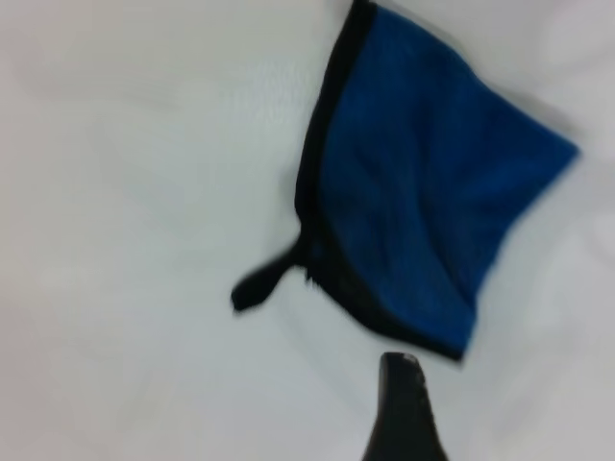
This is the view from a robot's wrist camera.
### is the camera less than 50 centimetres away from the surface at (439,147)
yep

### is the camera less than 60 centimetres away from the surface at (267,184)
yep

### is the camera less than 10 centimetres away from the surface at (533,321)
nope

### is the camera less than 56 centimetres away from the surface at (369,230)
yep

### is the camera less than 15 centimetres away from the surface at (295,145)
nope

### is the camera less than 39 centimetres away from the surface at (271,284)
yep

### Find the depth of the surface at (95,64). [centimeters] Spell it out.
twenty-four centimetres

